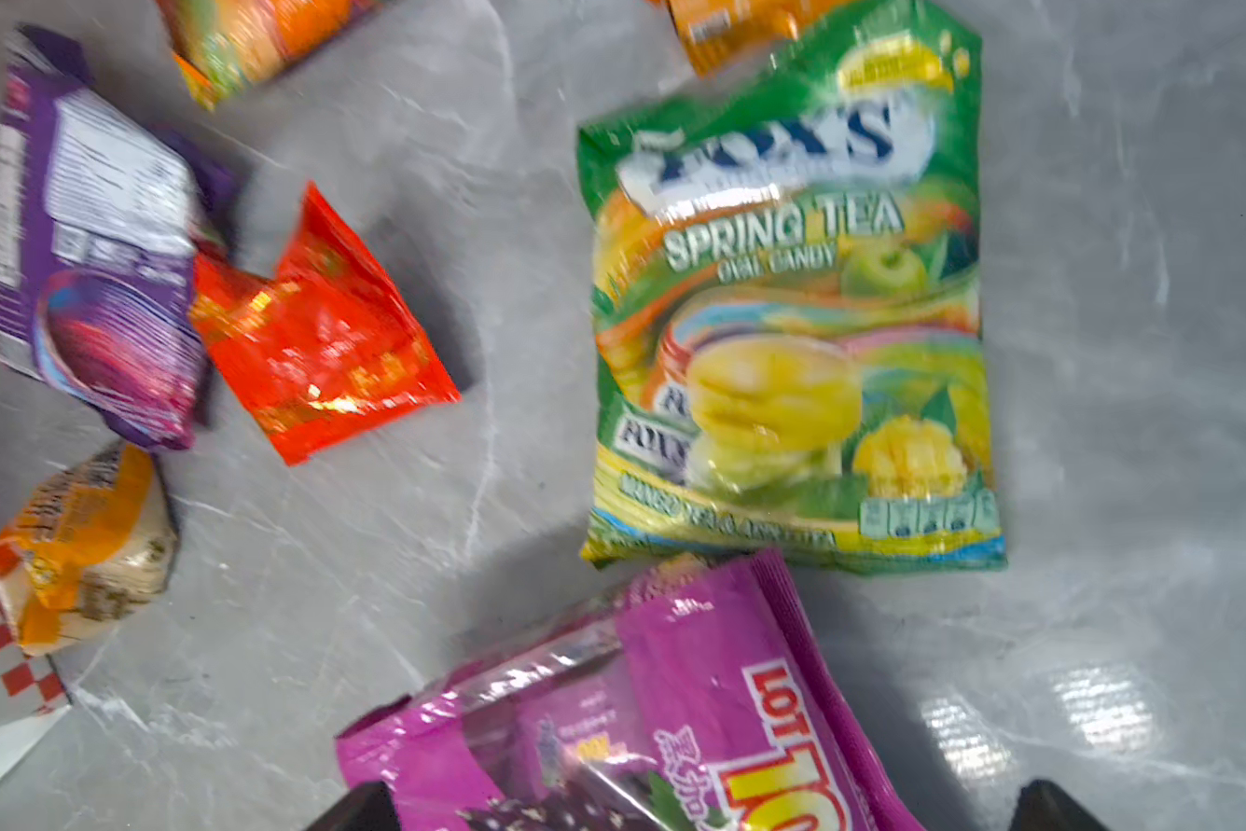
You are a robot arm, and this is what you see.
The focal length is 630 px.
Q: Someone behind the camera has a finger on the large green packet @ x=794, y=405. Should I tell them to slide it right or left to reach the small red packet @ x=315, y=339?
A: left
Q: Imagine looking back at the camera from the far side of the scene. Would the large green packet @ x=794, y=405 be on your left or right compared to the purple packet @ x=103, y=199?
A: left
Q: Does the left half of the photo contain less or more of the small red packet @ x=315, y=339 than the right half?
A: more
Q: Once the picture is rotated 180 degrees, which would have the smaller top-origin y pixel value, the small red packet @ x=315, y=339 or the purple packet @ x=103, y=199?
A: the small red packet
